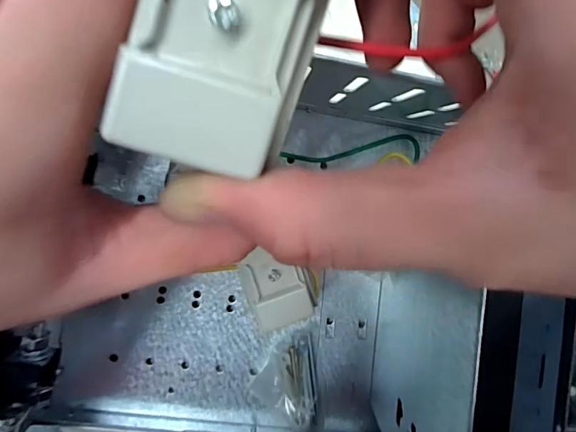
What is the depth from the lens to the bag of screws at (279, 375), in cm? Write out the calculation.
Edges: (299, 330), (299, 431)
Actual size across the line of sight ≈ 7.5 cm
Apparent size = 431 - 330 = 101 px
Focal length ≈ 440 px
Depth = focal length · actual size / apparent size = 440 · 7.5 / 101 = 32.7 cm
